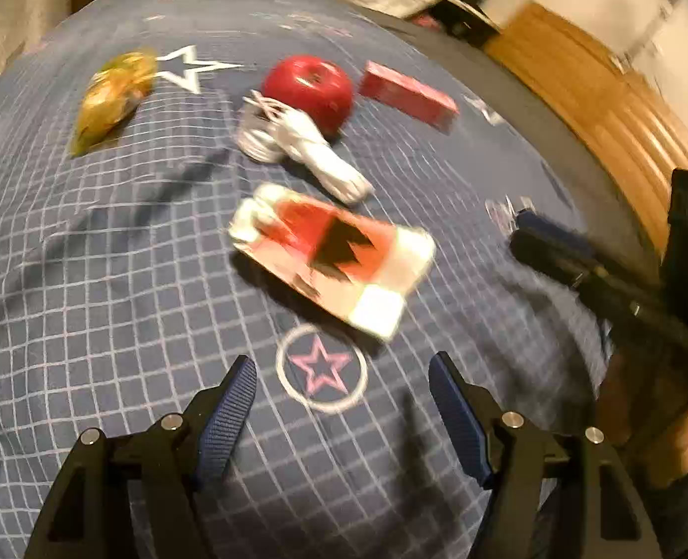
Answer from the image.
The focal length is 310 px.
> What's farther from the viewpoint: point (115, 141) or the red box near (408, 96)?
The red box near (408, 96)
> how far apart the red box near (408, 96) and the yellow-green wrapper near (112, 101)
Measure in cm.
Approximately 31.4 centimeters
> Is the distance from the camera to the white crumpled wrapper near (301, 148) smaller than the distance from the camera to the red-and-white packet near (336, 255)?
No
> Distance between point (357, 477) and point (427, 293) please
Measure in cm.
Approximately 10.8 centimeters
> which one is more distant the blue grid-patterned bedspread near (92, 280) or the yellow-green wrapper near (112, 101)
The yellow-green wrapper
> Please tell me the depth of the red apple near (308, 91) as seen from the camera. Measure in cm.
Approximately 18.4 centimeters
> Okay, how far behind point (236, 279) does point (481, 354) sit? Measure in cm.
Approximately 2.8 centimeters
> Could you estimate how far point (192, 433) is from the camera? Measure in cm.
Approximately 6.7 centimeters
